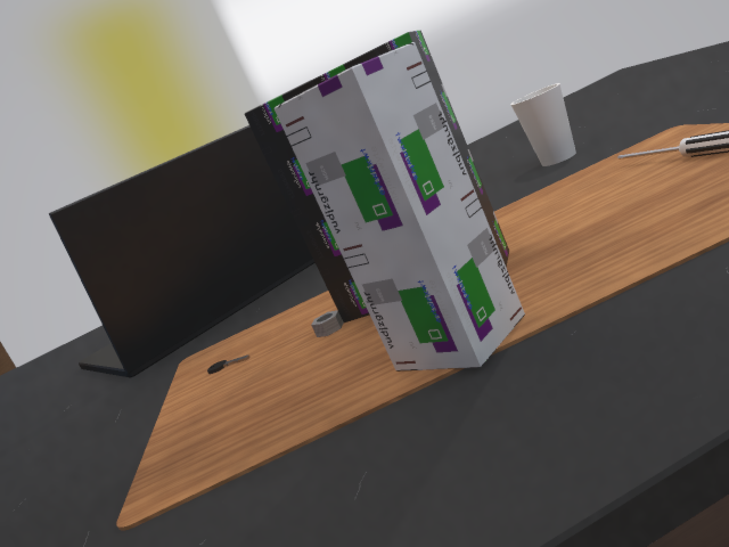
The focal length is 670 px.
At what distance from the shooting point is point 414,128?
0.41 m

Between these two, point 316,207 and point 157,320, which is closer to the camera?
point 316,207

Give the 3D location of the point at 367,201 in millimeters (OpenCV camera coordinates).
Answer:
(2, -45, 418)

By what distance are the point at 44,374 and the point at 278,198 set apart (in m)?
0.51

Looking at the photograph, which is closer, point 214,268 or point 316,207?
point 316,207

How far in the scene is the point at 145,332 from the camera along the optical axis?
807 mm

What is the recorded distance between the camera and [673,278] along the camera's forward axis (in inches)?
17.08

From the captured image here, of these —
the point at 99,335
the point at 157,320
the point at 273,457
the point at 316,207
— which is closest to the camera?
the point at 273,457

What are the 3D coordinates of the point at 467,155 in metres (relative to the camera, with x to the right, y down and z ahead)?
(0.090, -0.103, 0.584)

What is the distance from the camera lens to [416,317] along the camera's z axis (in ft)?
1.44

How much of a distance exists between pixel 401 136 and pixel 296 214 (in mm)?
223

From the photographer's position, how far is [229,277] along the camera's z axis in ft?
2.88

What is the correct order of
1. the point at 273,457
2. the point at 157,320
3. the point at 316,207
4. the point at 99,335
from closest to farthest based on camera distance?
the point at 273,457 → the point at 316,207 → the point at 157,320 → the point at 99,335

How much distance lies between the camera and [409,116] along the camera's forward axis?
0.41 meters

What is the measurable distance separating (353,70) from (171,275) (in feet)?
1.68

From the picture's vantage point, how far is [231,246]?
2.868ft

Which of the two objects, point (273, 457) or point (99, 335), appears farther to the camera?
point (99, 335)

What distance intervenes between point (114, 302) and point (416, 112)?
0.50 metres

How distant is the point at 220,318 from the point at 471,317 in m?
0.52

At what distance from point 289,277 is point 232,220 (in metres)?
0.13

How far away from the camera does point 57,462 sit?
62.3 centimetres

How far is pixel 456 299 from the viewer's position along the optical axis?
1.368 ft

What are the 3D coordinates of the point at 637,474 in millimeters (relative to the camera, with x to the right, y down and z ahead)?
(113, 84, 280)
